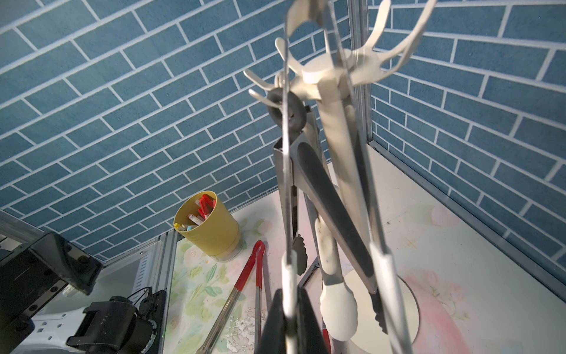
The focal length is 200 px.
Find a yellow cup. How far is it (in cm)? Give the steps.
Position in the image: (215, 236)
Edges: (187, 200), (232, 258)
Apparent size = √((232 − 187)² + (258 − 200)²) = 73 px
Physical size ≈ 18.8 cm
Distance from the camera = focal length × physical size ÷ apparent size = 200 × 18.8 ÷ 73 = 51.5 cm
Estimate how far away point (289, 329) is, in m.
0.07
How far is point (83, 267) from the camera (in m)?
0.23
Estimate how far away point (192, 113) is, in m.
0.52
